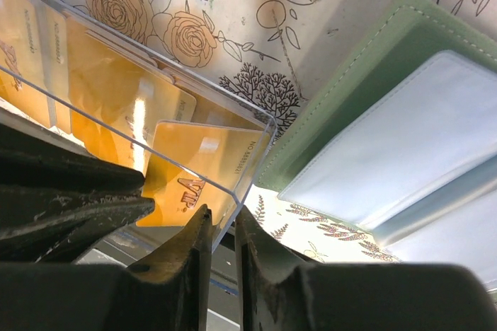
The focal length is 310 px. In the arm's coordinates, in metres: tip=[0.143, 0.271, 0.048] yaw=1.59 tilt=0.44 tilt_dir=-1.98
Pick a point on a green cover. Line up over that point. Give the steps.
Green cover: at (417, 31)
Going straight down, the gripper lands at: (225, 207)
Gap right in the image ≈ 0.060 m
Gap up in the image ≈ 0.079 m
Image right, in the arm's axes = (cos(yaw), sin(yaw)) = (cos(1.59), sin(1.59)) = (-0.019, 1.000)
Image up, in the arm's axes = (-sin(yaw), cos(yaw)) = (-1.000, -0.019)
Move = gap right · image right + gap up · image up = 0.060 · (-0.019, 1.000) + 0.079 · (-1.000, -0.019) = (-0.080, 0.058) m
New position = tip + move = (0.143, 0.271) + (-0.080, 0.058) = (0.063, 0.329) m
Length of the move = √((-0.080)² + 0.058²) = 0.099 m
Lined up already (within 0.02 m)? 0.099 ≥ 0.02, so no
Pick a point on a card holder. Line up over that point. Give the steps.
Card holder: at (444, 122)
Going straight down, the gripper lands at: (225, 207)
Gap right in the image ≈ 0.078 m
Gap up in the image ≈ 0.052 m
Image right, in the arm's axes = (cos(yaw), sin(yaw)) = (cos(1.59), sin(1.59)) = (-0.019, 1.000)
Image up, in the arm's axes = (-sin(yaw), cos(yaw)) = (-1.000, -0.019)
Move = gap right · image right + gap up · image up = 0.078 · (-0.019, 1.000) + 0.052 · (-1.000, -0.019) = (-0.053, 0.077) m
New position = tip + move = (0.143, 0.271) + (-0.053, 0.077) = (0.090, 0.348) m
Length of the move = √((-0.053)² + 0.077²) = 0.093 m
Lined up already (within 0.02 m)? 0.093 ≥ 0.02, so no
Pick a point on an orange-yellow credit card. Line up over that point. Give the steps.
Orange-yellow credit card: at (214, 150)
Going straight down, the gripper lands at: (225, 207)
Gap right in the image ≈ -0.011 m
Gap up in the image ≈ 0.023 m
Image right, in the arm's axes = (cos(yaw), sin(yaw)) = (cos(1.59), sin(1.59)) = (-0.019, 1.000)
Image up, in the arm's axes = (-sin(yaw), cos(yaw)) = (-1.000, -0.019)
Move = gap right · image right + gap up · image up = -0.011 · (-0.019, 1.000) + 0.023 · (-1.000, -0.019) = (-0.023, -0.011) m
New position = tip + move = (0.143, 0.271) + (-0.023, -0.011) = (0.120, 0.260) m
Length of the move = √((-0.023)² + (-0.011)²) = 0.025 m
Lined up already (within 0.02 m)? 0.025 ≥ 0.02, so no
